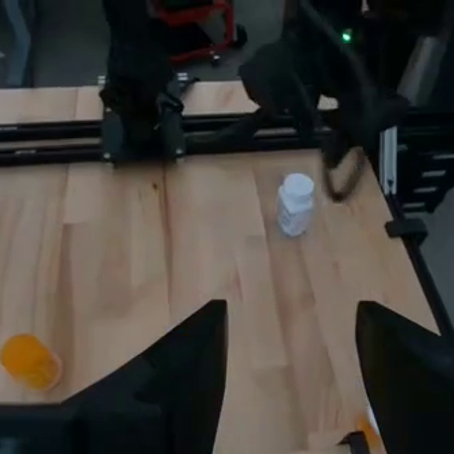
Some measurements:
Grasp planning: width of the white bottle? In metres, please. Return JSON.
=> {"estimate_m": 0.047}
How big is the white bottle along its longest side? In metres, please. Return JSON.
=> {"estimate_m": 0.087}
